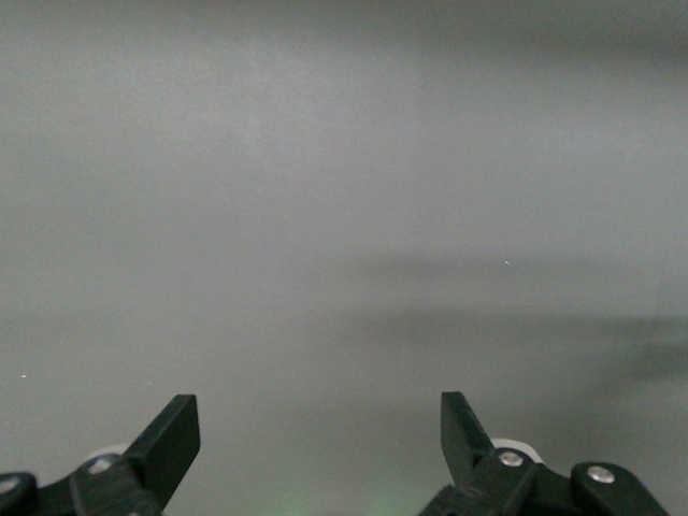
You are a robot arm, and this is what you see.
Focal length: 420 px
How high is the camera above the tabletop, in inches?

22.1 inches

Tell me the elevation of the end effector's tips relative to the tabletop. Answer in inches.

16.3 inches

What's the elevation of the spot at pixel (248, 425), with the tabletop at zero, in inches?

0.0 inches

